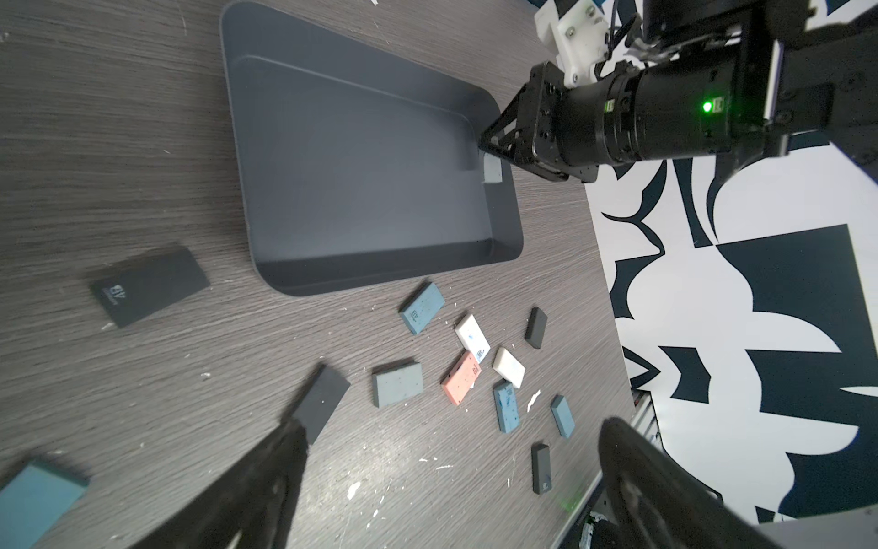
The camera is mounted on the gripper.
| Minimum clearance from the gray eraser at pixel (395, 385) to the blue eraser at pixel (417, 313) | 25 mm |
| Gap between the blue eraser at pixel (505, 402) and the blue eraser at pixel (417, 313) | 115 mm |
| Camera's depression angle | 50° |
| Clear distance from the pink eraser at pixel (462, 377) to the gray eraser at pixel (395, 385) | 29 mm |
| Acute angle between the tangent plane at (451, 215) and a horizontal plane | 1° |
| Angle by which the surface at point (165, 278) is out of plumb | 87° |
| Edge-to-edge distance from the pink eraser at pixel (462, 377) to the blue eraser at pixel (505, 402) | 36 mm |
